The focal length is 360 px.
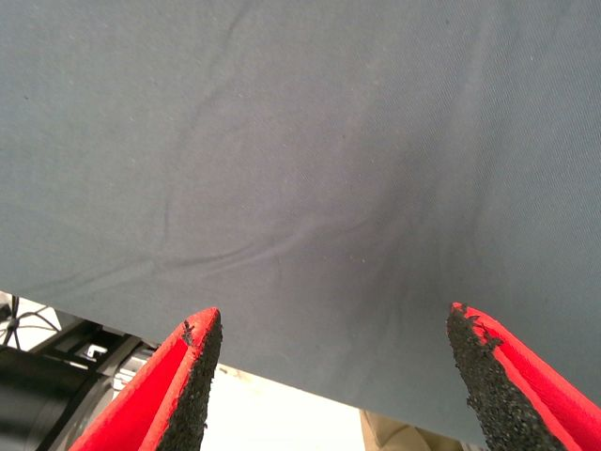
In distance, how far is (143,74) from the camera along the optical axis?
0.679ft

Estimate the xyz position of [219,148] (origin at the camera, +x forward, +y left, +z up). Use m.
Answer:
(0.221, 0.053, 0.044)

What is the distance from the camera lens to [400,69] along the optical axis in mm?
205

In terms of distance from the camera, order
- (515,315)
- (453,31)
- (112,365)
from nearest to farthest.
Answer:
1. (453,31)
2. (515,315)
3. (112,365)

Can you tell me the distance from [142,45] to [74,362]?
2.025ft

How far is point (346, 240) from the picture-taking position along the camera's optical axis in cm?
24.0

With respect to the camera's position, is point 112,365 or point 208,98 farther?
point 112,365

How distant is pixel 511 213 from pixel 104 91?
0.262 meters

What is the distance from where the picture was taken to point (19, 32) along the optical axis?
0.201 m

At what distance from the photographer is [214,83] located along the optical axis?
20.9 cm

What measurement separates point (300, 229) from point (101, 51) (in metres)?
0.156

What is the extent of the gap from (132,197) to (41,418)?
0.438 metres

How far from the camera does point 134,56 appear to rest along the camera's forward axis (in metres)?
0.204

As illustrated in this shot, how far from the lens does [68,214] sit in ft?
0.774

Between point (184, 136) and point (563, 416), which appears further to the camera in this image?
point (184, 136)

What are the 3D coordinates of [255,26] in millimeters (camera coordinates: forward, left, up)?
(199, 28, 107)

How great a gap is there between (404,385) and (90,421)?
0.498 metres

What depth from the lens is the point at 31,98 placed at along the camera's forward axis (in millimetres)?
212

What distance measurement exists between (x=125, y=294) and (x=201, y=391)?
0.683 feet

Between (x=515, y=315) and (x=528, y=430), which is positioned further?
(x=515, y=315)

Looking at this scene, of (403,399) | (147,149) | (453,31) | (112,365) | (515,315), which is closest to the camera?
(453,31)

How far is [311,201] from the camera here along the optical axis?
0.759 ft

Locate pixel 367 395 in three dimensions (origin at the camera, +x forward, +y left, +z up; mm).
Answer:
(281, -48, -137)
